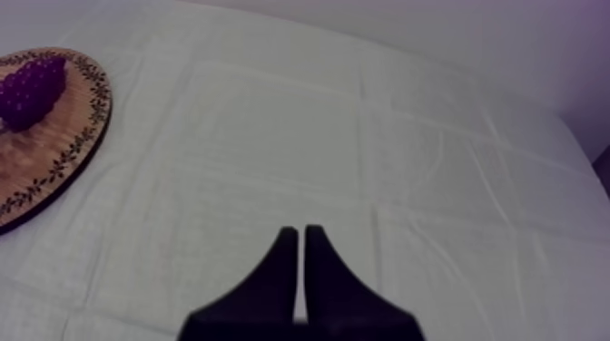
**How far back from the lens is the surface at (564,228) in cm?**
about 41.3 cm

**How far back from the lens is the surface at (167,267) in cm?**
about 25.8 cm

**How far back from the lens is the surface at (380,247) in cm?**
about 32.6 cm

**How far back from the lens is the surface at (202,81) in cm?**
about 42.5 cm

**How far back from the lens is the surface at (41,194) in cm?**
about 25.4 cm

